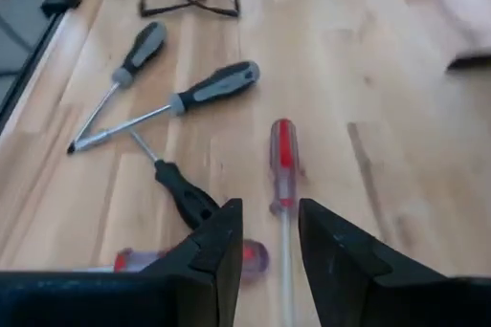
* **the dark handle at pixel column 229, row 81 offset left or right of the gripper (cm; positive means right):** -2.4
* **forward distance from the gripper tips along the gripper's pointing direction to the dark handle at pixel column 229, row 81 (cm):** 22.9
* **Up/down to aim the jaws at the dark handle at pixel column 229, row 81 (camera frame):** up
